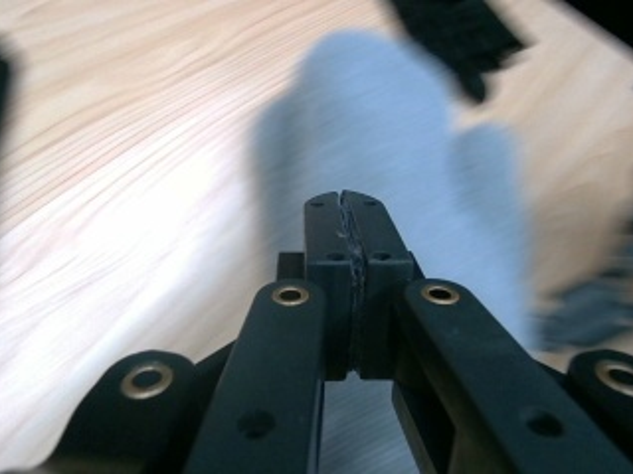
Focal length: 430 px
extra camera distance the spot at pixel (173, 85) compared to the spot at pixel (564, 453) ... 0.192m
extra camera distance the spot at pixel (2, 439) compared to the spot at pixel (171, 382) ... 0.084m
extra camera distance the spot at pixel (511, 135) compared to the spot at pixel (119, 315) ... 0.118m
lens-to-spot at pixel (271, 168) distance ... 0.227m
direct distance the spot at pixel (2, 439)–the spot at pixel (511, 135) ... 0.313m
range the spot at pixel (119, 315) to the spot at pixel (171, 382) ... 0.127m
